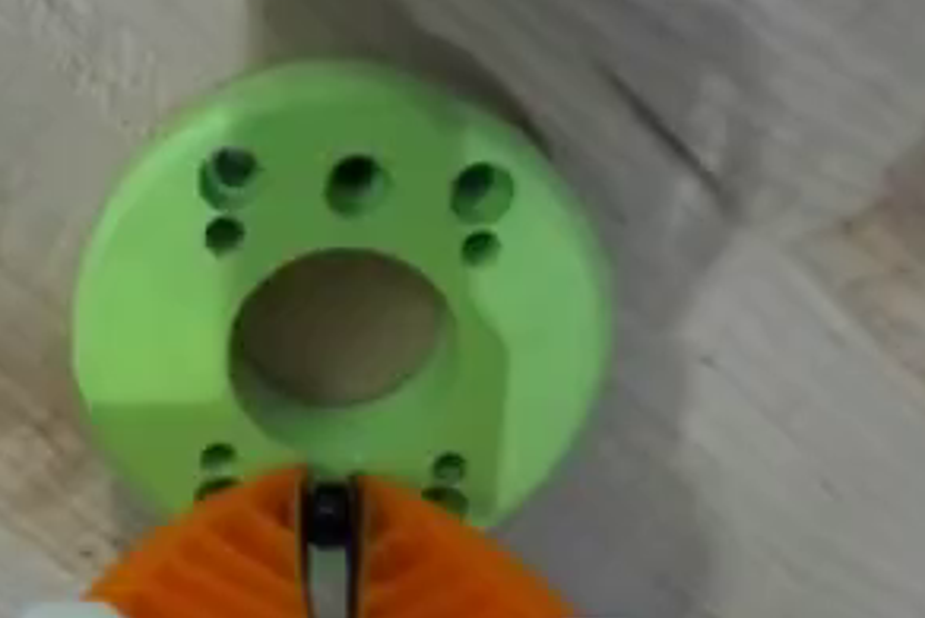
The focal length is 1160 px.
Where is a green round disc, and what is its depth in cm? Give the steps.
Pixel: (327, 160)
Opposite edges: (82, 280), (607, 302)
Size in pixels = √((607 - 82)² + (302 - 280)²) = 525 px
Physical size ≈ 8.4 cm
Depth = focal length · physical size / size in pixels = 1160 · 8.4 / 525 = 18.6 cm
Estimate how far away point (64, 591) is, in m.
0.236
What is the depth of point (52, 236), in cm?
20.0
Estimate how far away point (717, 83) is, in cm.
19.0
